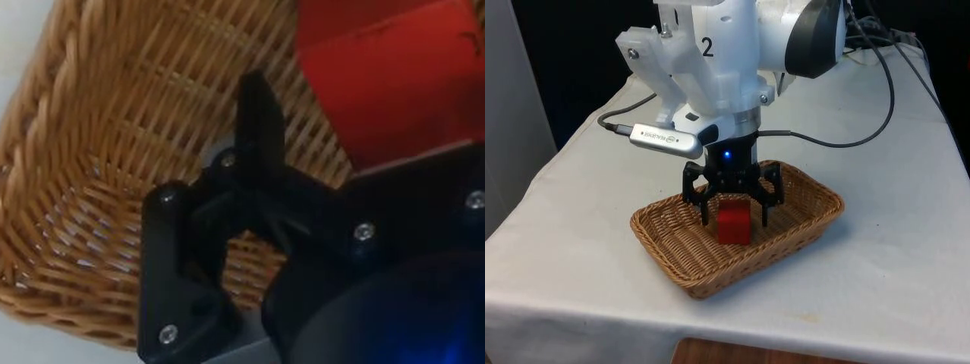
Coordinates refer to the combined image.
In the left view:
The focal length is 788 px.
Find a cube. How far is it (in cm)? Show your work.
Pixel: (397, 45)
Endpoints: (308, 82), (479, 25)
Size in pixels = sqrt((479 - 308)^2 + (82 - 25)^2) = 180 px
Physical size ≈ 4.8 cm
Depth = focal length * physical size / size in pixels = 788 * 4.8 / 180 = 21.0 cm
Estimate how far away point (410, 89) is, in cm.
21.9
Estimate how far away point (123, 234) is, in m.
0.311
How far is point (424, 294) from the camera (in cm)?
11.9
